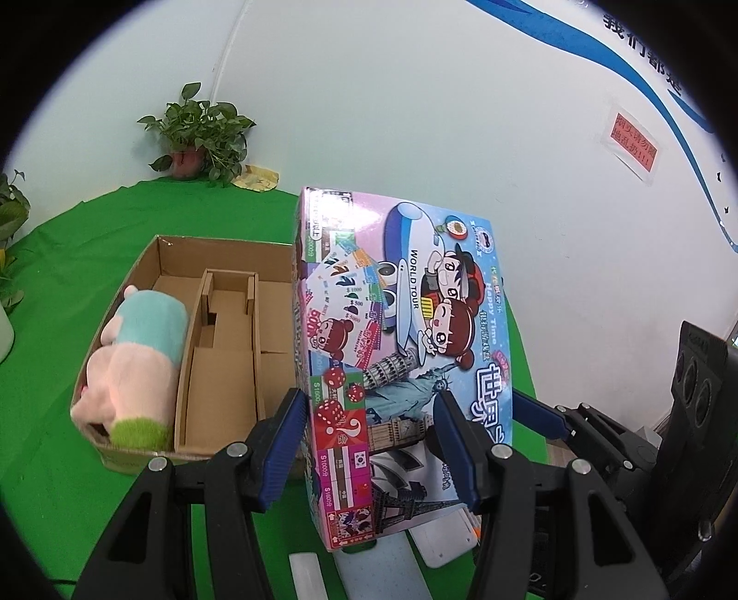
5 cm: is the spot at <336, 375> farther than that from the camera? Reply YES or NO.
YES.

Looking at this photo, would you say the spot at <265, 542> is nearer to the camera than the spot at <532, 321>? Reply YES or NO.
YES.

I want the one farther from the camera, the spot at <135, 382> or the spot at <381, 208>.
The spot at <135, 382> is the more distant one.

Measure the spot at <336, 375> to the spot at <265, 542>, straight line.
Roughly 21.0 cm.

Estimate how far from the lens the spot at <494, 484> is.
Depth: 6.7 cm.

